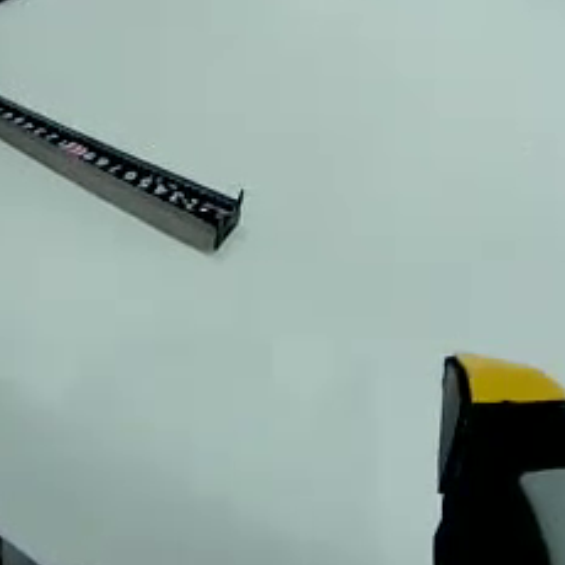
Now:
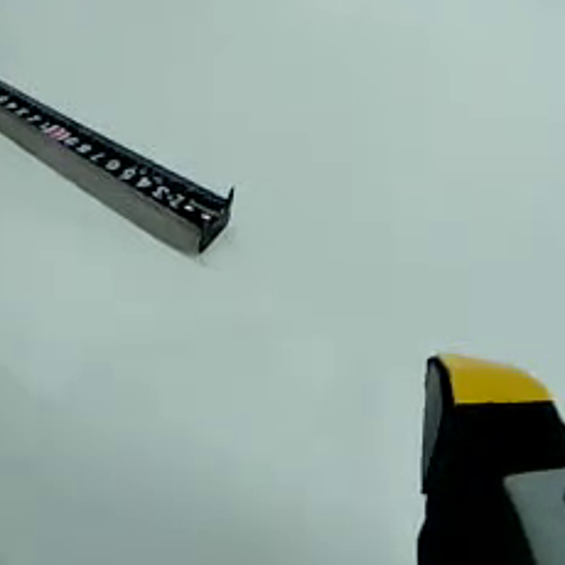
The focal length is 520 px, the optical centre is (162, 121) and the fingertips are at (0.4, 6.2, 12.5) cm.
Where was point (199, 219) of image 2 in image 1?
[214, 219]
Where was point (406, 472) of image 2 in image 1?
[421, 470]
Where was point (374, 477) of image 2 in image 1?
[376, 476]
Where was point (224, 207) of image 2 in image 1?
[235, 207]
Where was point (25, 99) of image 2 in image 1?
[41, 119]
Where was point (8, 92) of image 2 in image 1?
[24, 113]
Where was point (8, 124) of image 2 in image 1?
[25, 141]
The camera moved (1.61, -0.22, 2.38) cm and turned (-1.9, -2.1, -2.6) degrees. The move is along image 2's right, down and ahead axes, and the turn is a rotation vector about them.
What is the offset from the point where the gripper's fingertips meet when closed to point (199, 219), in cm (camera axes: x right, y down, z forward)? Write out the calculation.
In image 1: (214, 219)
Lens distortion: small
With the camera's turn undone = (214, 219) rotated by (1.9, 2.1, 2.6) degrees = (229, 204)
Disparity in x = 229 − 199 = 30 px
Pixels from centre = 229 − 162 = 67 px
Depth = (focal length × move right − pixels from centre × move ahead) / disparity = (520 × 1.61 − 67 × 2.38) / 30 = (837.2 − 159.46) / 30 = 677.74 / 30 = 22.6 cm
Right of the camera = (x − centre x) × depth / focal length = (199 − 162) × 22.6 / 520 = 1.6 cm
Down from the camera = (y − centre y) × depth / focal length = (219 − 121) × 22.6 / 520 = 4.3 cm
Offset = (right, down, depth) − fingertips = (1.6, 4.3, 22.6) − (0.4, 6.2, 12.5) = (1.2, -1.9, 10.1) cm
Between the fingers? no
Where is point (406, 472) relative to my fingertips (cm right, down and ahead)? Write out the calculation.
In image 1: (421, 470)
Lens distortion: too large to triangulate
Depth by eye ≈ 14.7 cm
Right of the camera ≈ 9.2 cm
Down from the camera ≈ 13.3 cm
Offset = (right, down, depth) − fingertips = (9.2, 13.3, 14.7) − (0.4, 6.2, 12.5) = (8.8, 7.1, 2.2) cm
Between the fingers? no
